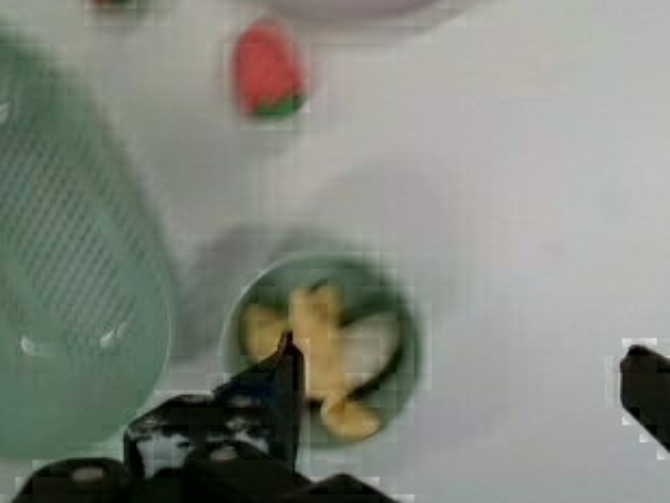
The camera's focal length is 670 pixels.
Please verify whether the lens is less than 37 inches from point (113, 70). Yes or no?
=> yes
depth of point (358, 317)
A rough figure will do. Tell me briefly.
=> Around 17 inches.
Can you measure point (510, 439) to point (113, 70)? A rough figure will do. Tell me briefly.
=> My estimate is 14 inches.
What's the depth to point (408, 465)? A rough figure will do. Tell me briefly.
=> Estimated at 17 inches.
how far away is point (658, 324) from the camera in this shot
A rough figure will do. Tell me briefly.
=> It's about 18 inches away.
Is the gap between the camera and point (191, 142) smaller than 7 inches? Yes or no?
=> no
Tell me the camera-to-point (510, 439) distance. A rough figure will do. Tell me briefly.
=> About 17 inches from the camera.
